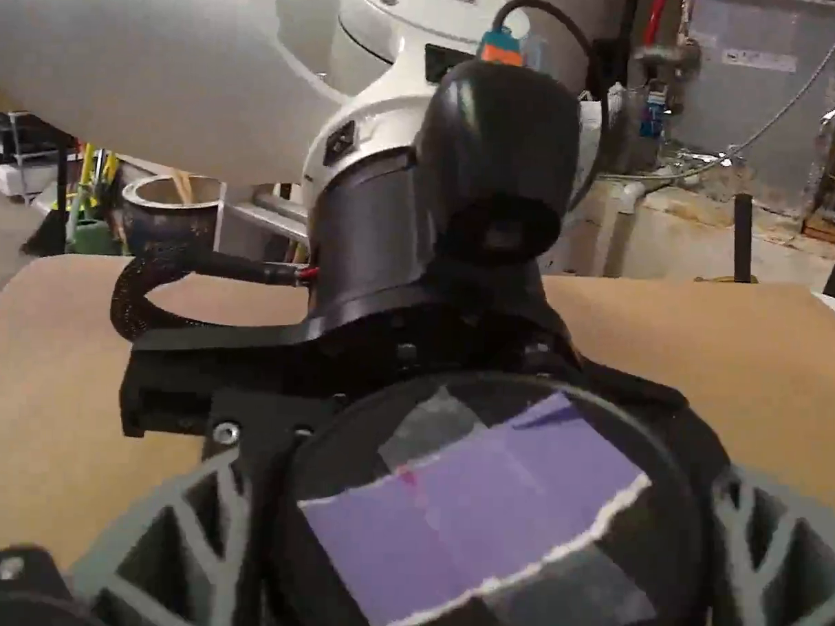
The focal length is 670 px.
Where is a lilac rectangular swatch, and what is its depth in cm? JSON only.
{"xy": [531, 488], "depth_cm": 9.7}
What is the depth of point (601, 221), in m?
1.410
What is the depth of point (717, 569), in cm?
8.7
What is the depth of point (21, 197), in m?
2.616
